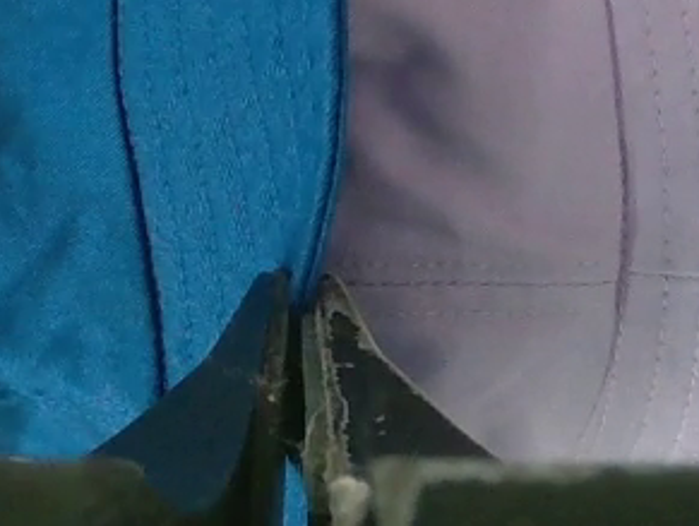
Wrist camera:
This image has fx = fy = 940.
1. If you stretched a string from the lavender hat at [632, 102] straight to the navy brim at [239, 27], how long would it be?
0.078 m
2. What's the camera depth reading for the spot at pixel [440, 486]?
0.034 m
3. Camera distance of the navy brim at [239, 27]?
0.141 m
